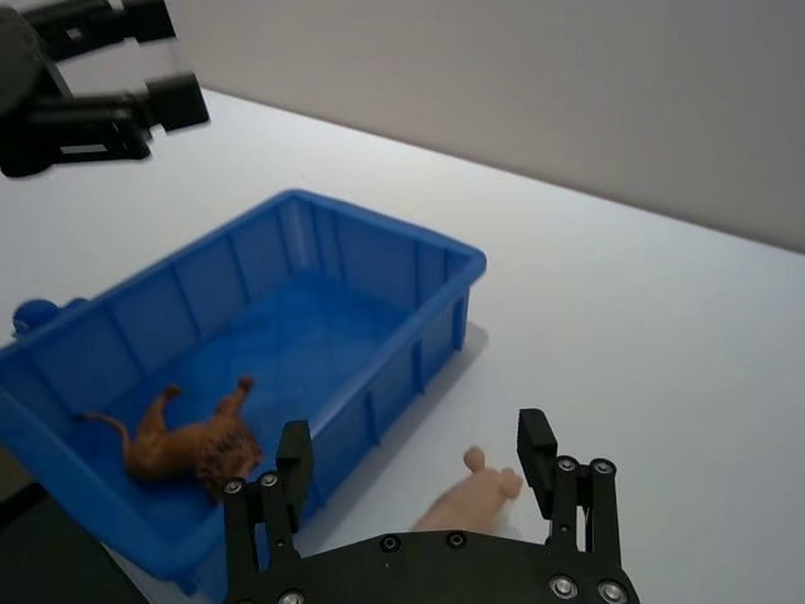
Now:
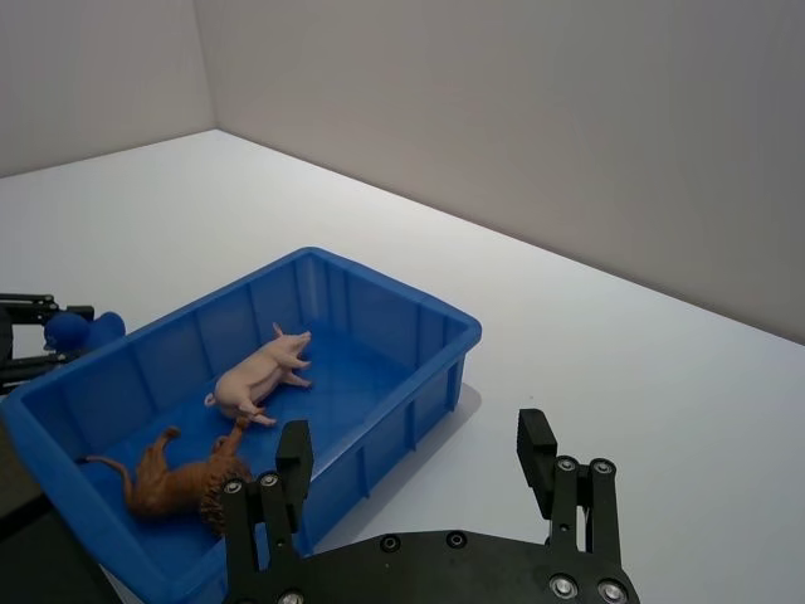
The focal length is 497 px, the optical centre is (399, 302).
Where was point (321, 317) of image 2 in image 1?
[311, 264]
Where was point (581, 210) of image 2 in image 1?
[580, 134]
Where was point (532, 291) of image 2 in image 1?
[533, 223]
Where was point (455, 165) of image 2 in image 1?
[442, 96]
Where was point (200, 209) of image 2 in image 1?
[173, 163]
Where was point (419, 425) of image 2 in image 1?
[426, 367]
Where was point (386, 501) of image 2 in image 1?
[397, 449]
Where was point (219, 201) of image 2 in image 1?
[192, 154]
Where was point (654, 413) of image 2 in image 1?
[670, 339]
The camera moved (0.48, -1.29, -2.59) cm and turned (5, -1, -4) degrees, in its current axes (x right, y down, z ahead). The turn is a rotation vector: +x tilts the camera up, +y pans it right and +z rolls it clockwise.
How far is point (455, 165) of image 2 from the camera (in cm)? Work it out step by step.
In image 1: (442, 96)
Lens distortion: small
With the camera's turn undone = (442, 96) rotated by (-5, 1, 4) degrees = (462, 148)
Shift in y = 148 − 165 = -17 px
Pixels from centre = 148 − 302 = -154 px
Depth = (focal length × move down − pixels from centre × move ahead) ÷ shift = (497 × (-1.29) − (-154) × (-2.59)) ÷ (-17) = (-641.13 − 398.86) ÷ (-17) = -1039.99 ÷ (-17) = 61.2 cm
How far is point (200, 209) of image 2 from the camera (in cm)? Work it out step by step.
In image 1: (173, 163)
Lens distortion: small
With the camera's turn undone = (173, 163) rotated by (-5, 1, 4) degrees = (196, 195)
Shift in y = 195 − 209 = -14 px
Pixels from centre = 195 − 302 = -107 px
Depth = (focal length × move down − pixels from centre × move ahead) ÷ shift = (497 × (-1.29) − (-107) × (-2.59)) ÷ (-14) = (-641.13 − 277.13) ÷ (-14) = -918.26 ÷ (-14) = 65.6 cm
